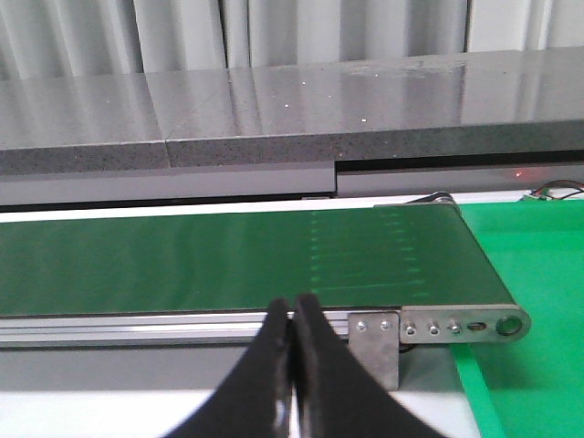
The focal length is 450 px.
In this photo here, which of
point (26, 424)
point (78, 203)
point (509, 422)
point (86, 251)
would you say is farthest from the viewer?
point (78, 203)

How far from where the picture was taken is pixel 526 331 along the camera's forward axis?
0.946ft

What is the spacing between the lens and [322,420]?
0.213ft

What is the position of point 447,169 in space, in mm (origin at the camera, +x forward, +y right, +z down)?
(591, 200, -53)

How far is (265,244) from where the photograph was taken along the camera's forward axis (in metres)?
0.38

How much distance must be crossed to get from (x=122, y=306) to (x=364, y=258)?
18.3 cm

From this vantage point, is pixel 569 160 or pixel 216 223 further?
pixel 569 160

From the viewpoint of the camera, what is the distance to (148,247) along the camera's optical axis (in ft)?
1.29

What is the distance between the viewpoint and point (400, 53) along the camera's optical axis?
1.01 m

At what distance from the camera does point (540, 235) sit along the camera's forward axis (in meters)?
0.48

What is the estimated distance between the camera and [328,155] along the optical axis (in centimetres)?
57.6

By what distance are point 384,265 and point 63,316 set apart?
0.24 metres

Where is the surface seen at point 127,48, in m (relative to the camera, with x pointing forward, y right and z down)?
(1.027, -0.384, -0.366)

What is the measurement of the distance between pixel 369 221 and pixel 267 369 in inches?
12.99

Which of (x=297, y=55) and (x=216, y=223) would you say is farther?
(x=297, y=55)

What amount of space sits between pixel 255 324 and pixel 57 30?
1.01 meters

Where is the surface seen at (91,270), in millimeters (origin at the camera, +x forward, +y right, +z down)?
(368, -167, 50)

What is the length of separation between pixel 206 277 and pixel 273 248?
0.201ft

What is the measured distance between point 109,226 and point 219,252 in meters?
0.13

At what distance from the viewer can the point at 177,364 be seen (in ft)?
1.19

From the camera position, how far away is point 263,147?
1.887 ft

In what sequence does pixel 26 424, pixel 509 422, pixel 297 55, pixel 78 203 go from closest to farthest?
pixel 509 422 → pixel 26 424 → pixel 78 203 → pixel 297 55

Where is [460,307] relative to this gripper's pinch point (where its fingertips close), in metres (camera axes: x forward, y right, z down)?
(0.172, 0.105, 0.032)

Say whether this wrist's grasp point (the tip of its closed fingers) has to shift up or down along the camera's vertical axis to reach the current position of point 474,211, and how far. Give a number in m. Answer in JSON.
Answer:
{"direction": "up", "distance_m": 0.030}

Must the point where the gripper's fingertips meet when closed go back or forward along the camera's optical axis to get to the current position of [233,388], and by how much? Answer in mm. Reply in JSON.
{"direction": "back", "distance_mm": 43}

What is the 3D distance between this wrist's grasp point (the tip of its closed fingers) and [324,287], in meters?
0.21

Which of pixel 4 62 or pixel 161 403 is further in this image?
pixel 4 62
